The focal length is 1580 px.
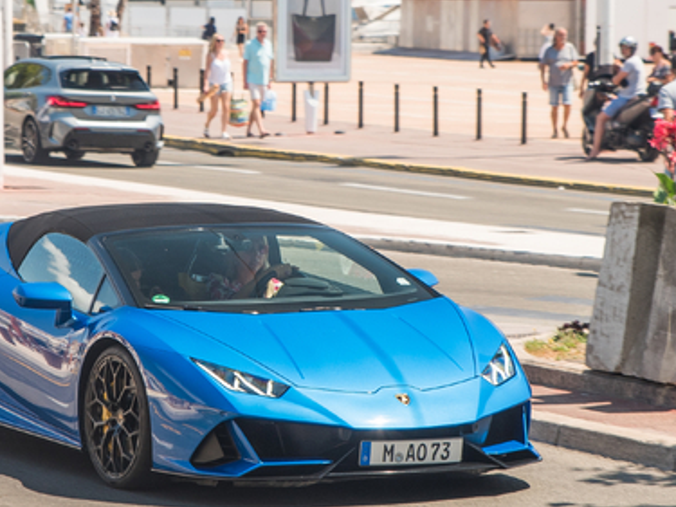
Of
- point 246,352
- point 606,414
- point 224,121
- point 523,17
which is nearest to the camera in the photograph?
point 246,352

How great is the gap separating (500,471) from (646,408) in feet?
4.67

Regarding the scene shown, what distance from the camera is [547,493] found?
6901mm

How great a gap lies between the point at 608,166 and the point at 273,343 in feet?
66.1

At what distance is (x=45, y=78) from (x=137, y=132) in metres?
1.68

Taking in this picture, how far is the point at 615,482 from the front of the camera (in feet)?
23.4

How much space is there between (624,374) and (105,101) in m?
16.9

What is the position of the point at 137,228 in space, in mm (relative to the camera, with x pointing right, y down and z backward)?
(-931, -117, -7302)

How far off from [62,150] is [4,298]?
17.3m

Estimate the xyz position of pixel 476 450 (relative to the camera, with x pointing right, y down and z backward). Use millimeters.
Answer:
(567, 804, -6505)

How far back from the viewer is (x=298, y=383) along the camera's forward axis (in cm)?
630

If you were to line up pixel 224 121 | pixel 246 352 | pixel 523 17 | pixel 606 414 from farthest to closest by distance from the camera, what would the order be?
pixel 523 17
pixel 224 121
pixel 606 414
pixel 246 352

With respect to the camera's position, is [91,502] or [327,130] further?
[327,130]

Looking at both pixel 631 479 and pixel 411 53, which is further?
pixel 411 53

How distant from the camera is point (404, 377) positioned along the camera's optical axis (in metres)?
6.50

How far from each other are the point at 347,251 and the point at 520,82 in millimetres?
43197

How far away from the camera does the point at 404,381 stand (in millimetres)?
6477

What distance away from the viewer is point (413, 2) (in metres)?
71.4

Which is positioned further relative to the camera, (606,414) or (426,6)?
(426,6)

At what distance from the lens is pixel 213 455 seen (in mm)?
6287

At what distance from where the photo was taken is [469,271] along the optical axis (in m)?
14.5

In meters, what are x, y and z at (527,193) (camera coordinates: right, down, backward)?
(2.73, -0.86, -22.92)

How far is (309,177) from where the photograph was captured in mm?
24257
